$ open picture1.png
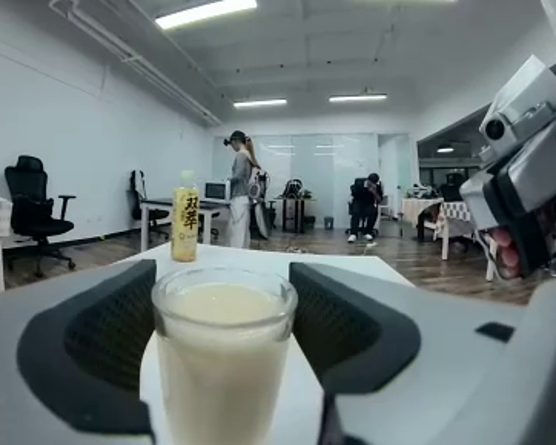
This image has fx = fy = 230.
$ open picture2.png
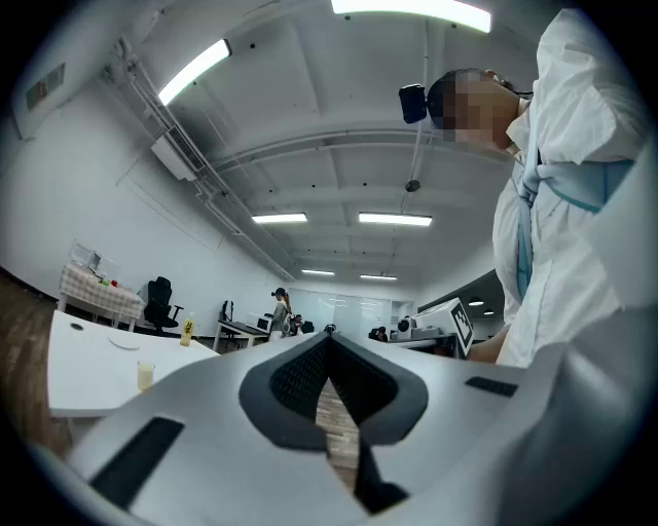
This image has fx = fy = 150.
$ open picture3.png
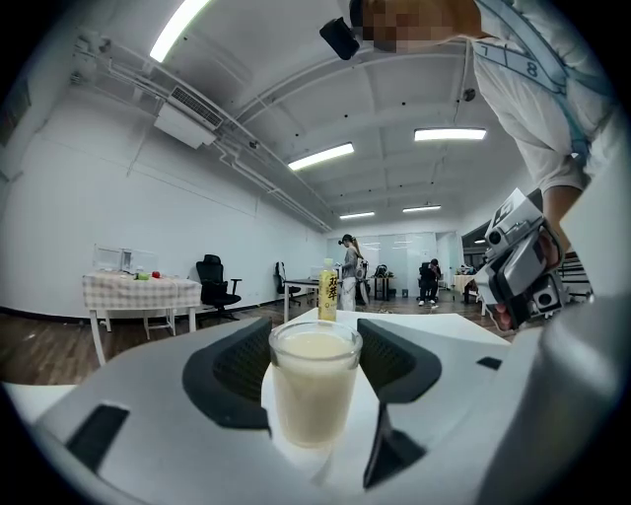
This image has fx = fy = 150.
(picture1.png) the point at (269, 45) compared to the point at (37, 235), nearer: point at (37, 235)
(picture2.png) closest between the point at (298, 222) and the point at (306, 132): point at (306, 132)
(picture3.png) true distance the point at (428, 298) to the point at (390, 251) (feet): 7.2
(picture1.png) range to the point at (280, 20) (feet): 9.5
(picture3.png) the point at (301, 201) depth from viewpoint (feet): 15.7
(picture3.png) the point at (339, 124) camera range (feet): 7.7
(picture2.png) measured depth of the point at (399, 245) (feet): 15.1
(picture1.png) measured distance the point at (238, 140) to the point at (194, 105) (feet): 9.8
